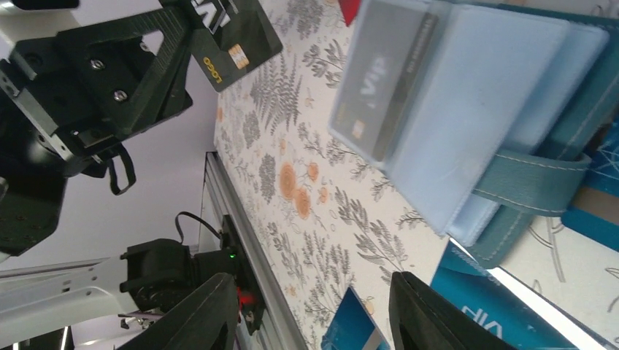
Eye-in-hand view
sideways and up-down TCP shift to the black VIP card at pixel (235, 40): 4.5 cm left, then 6.6 cm up
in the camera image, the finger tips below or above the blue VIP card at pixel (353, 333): above
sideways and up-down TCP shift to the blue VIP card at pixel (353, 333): 2.9 cm right, then 14.1 cm down
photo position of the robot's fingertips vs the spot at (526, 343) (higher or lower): higher
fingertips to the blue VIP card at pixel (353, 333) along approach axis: 9.6 cm
